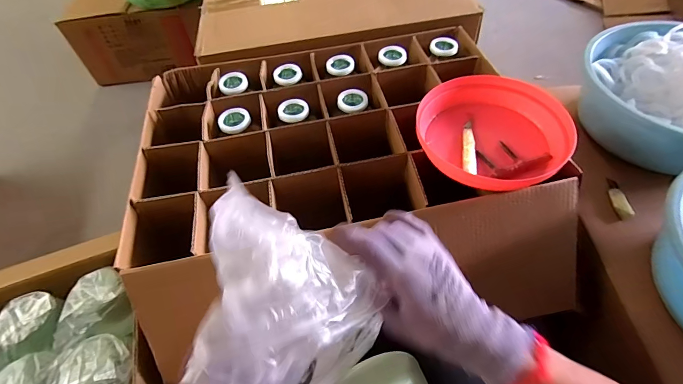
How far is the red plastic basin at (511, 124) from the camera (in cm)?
57.6
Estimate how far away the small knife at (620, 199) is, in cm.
66.0
